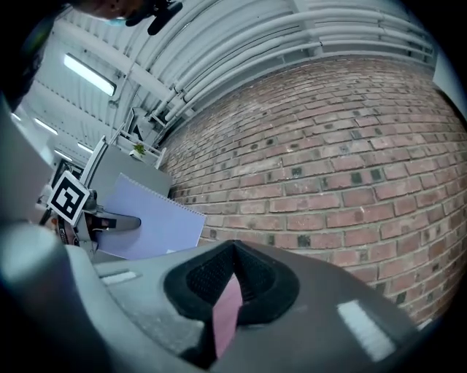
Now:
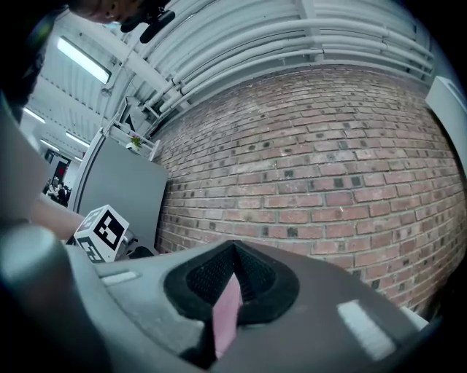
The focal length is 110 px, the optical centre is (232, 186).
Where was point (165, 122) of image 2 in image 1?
[172, 131]
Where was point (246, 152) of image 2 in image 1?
[249, 152]
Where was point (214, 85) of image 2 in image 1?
[217, 91]
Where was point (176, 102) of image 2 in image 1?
[180, 110]
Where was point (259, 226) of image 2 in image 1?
[264, 235]
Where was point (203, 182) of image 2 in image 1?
[205, 187]
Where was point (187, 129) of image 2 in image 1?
[191, 135]
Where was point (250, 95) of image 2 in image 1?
[251, 95]
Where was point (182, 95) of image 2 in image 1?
[185, 102]
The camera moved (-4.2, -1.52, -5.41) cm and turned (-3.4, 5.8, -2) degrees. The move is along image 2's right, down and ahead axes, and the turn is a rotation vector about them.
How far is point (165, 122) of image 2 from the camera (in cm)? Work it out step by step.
Match in image 1: (172, 131)
Lens distortion: too large to triangulate
Depth ≈ 168.6 cm
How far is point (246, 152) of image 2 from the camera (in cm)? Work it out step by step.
Match in image 1: (249, 152)
Lens distortion: small
With the camera's turn undone = (249, 152) rotated by (3.4, -5.8, 2) degrees = (239, 146)
Disparity in x = 239 - 246 = -7 px, too small to triangulate
Depth ≈ 58.0 cm
